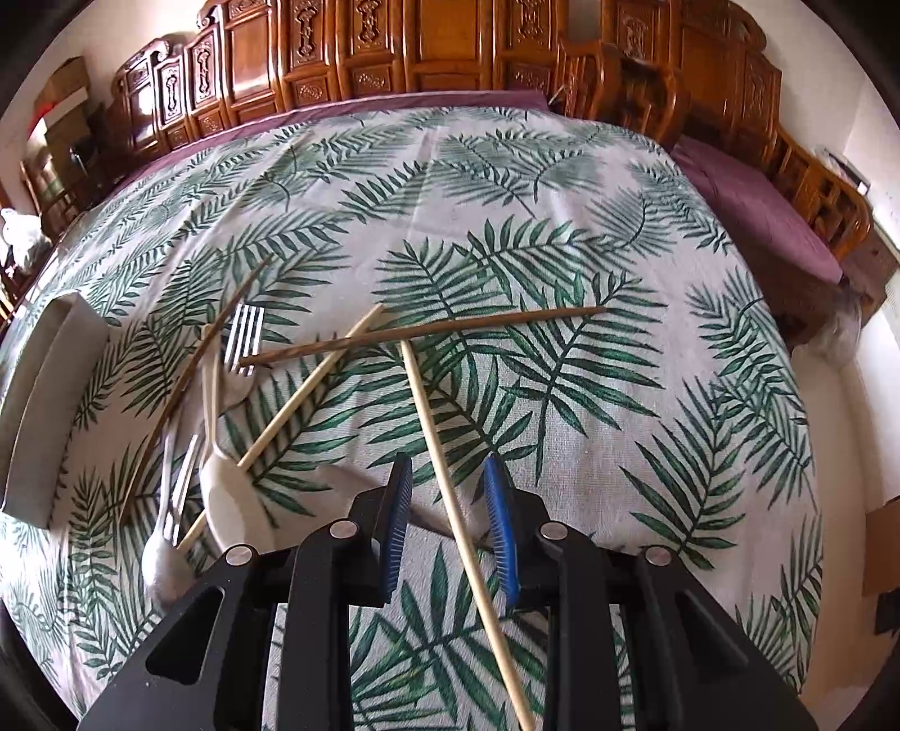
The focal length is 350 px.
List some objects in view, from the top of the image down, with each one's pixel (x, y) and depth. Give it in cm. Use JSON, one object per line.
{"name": "purple seat cushion", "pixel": [525, 99], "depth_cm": 68.8}
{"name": "light wooden chopstick", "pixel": [211, 330], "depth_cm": 18.2}
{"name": "silver fork", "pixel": [243, 341], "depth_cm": 18.2}
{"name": "light wooden chopstick", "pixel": [327, 364], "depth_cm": 16.8}
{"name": "white plastic spoon", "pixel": [235, 514], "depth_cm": 11.9}

